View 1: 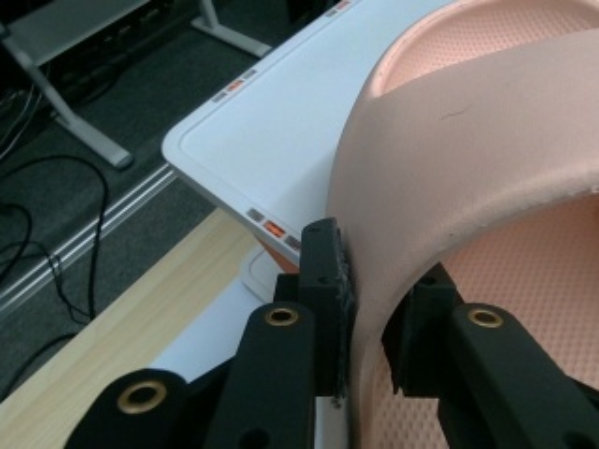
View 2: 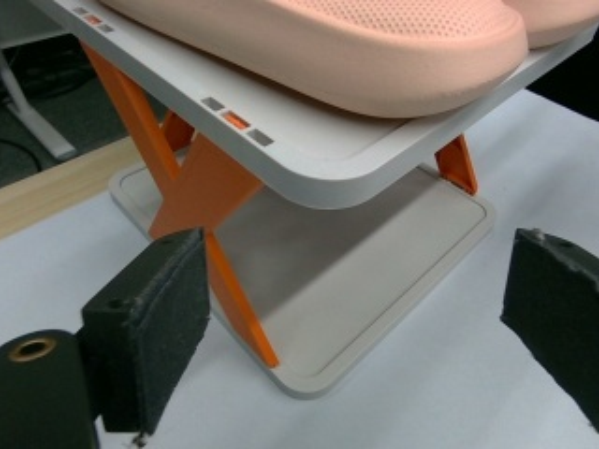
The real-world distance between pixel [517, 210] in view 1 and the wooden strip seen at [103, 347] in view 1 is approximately 16.0in.
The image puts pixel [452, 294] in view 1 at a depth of 3.0in.
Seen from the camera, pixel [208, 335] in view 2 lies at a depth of 10.7in.
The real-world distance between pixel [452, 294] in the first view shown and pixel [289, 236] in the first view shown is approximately 4.7in.
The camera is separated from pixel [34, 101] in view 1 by 67.6in.
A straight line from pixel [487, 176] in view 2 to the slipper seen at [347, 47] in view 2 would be 12.6in long.
